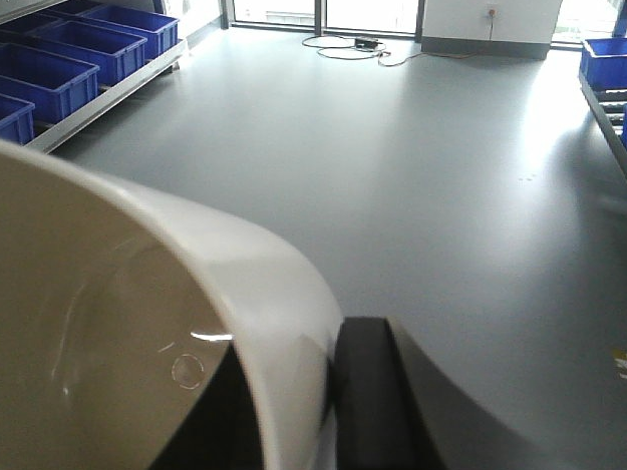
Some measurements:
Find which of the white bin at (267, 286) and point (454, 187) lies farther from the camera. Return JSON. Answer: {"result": "point (454, 187)"}
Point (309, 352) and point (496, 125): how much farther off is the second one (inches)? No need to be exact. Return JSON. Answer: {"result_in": 98}
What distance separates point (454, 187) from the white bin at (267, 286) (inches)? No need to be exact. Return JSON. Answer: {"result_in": 82}
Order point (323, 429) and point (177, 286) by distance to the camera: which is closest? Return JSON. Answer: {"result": "point (323, 429)"}
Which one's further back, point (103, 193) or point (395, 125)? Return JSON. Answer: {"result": "point (395, 125)"}
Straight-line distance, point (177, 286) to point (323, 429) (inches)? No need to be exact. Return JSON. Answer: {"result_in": 3}
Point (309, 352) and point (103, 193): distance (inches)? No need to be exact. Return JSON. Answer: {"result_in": 2}
